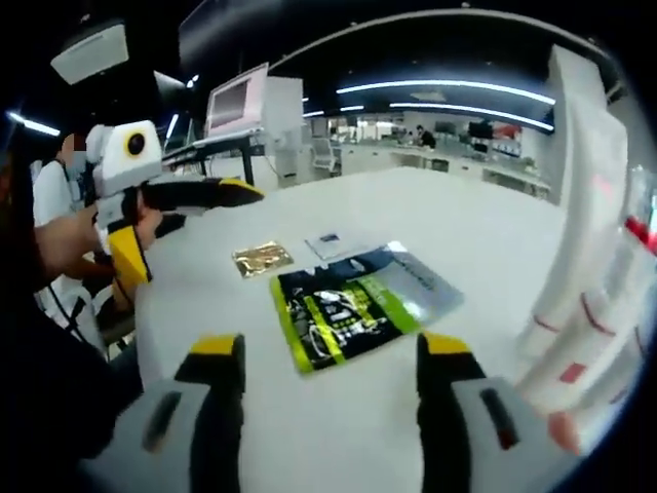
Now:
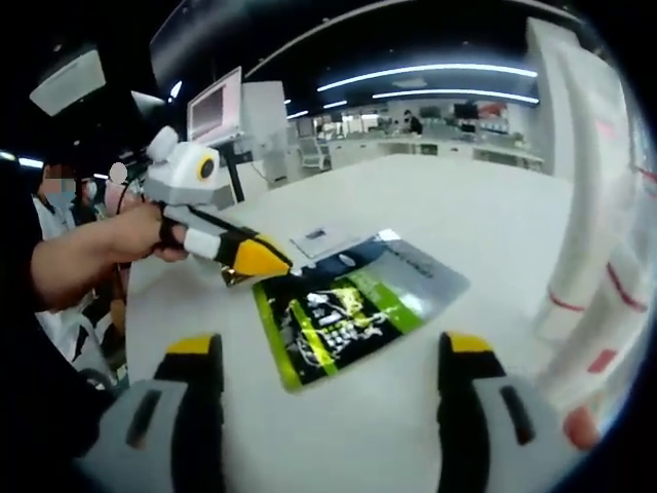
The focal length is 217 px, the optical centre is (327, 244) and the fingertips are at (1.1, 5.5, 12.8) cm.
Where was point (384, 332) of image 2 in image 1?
[386, 331]
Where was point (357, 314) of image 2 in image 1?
[365, 314]
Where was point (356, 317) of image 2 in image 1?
[364, 317]
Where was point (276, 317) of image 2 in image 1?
[291, 310]
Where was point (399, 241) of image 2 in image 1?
[406, 254]
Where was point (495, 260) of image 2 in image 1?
[490, 280]
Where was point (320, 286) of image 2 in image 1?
[332, 286]
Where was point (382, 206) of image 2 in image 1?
[389, 217]
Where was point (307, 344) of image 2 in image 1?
[319, 336]
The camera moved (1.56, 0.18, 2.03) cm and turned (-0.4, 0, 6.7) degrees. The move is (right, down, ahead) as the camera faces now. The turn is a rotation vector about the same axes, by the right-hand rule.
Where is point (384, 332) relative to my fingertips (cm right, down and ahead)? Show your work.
Match in image 1: (386, 331)
Lens distortion: too large to triangulate
Estimated depth ≈ 13.2 cm
Right of the camera ≈ 3.8 cm
Down from the camera ≈ 5.9 cm
Offset = (right, down, depth) - fingertips = (3.8, 5.9, 13.2) - (1.1, 5.5, 12.8) = (2.7, 0.4, 0.4) cm
Is that point where the fingertips would close? maybe
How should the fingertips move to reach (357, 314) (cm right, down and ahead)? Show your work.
Match in image 1: (365, 314)
Lens distortion: small
Without the rotation = (365, 314) rotated by (0.4, 0, -6.7) degrees = (373, 307)
Parallax in x = 373 - 357 = 16 px
Pixels from centre = 373 - 327 = 46 px
Depth = (focal length * move right - pixels from centre * move ahead) / parallax = (217 * 1.56 - 46 * 2.03) / 16 = (338.52 - 93.38) / 16 = 245.14 / 16 = 15.3 cm
Right of the camera ≈ 2.2 cm
Down from the camera ≈ 5.3 cm
Offset = (right, down, depth) - fingertips = (2.2, 5.3, 15.3) - (1.1, 5.5, 12.8) = (1.1, -0.2, 2.5) cm
Is that point where the fingertips would close? no
